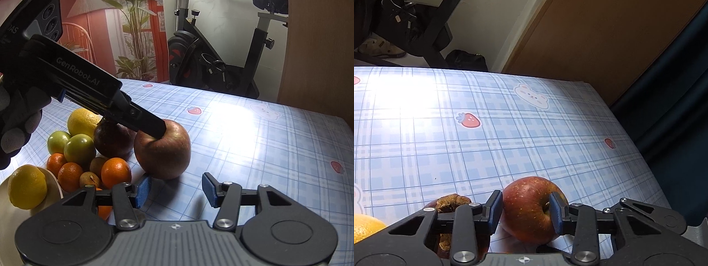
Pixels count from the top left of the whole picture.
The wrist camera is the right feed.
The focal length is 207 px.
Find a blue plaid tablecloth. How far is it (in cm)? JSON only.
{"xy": [500, 153], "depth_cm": 24.0}
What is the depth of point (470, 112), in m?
0.256
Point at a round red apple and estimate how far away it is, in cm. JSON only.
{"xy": [528, 208], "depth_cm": 14.1}
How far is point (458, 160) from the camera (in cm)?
20.9
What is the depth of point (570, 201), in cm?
24.6
